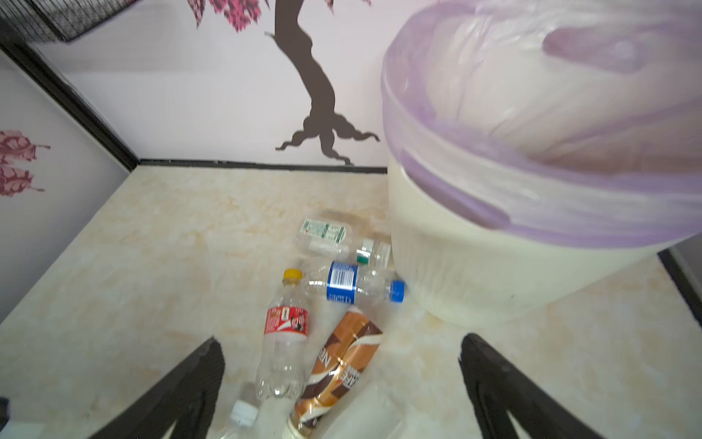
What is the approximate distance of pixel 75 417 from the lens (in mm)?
353

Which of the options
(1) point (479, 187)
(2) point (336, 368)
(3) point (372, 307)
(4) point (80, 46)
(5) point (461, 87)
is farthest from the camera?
(4) point (80, 46)

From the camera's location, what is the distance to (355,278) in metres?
0.358

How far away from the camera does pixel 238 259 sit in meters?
0.469

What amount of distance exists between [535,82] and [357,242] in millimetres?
302

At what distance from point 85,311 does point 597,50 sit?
32.30 inches

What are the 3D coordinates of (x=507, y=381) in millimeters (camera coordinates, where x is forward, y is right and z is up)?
(69, 47, -46)

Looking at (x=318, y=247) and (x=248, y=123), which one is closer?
(x=318, y=247)

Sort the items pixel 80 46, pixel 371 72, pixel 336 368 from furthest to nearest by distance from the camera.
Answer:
pixel 80 46 > pixel 371 72 > pixel 336 368

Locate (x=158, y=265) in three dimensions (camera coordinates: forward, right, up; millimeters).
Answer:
(485, -359, -106)

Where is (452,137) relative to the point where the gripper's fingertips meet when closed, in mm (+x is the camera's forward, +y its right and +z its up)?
(47, 65, 89)

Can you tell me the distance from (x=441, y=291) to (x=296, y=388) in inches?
8.30

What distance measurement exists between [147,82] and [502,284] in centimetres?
71.9

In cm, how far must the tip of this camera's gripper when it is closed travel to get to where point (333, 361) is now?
24.2

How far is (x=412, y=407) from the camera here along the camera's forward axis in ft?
1.019

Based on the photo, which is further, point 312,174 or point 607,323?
point 312,174

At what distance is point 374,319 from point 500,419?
1.031 ft

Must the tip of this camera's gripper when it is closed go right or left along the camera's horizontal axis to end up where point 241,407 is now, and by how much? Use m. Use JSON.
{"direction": "left", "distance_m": 0.124}

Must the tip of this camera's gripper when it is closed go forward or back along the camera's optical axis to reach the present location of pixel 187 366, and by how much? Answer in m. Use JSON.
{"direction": "back", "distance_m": 0.017}

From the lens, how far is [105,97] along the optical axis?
0.581 m

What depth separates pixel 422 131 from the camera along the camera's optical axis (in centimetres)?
15.4

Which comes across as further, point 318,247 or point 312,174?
point 312,174

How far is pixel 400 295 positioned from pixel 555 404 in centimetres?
31.0

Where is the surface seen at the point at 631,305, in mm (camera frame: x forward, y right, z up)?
(342, 404, -126)

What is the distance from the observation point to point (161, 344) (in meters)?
0.397

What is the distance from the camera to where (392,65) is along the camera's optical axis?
198 mm

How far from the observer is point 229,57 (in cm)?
46.7
